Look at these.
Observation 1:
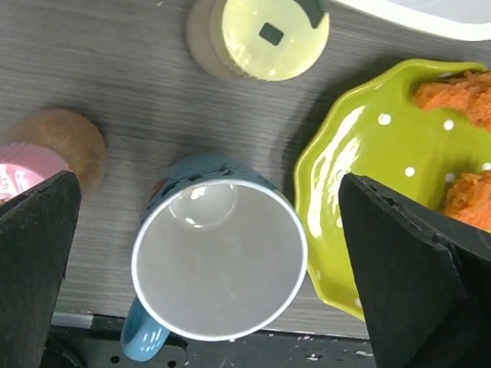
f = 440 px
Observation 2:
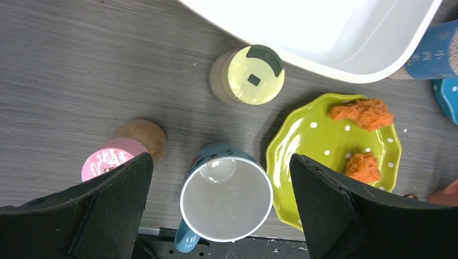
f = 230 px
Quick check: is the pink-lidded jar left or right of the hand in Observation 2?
Left.
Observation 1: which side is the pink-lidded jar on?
Left.
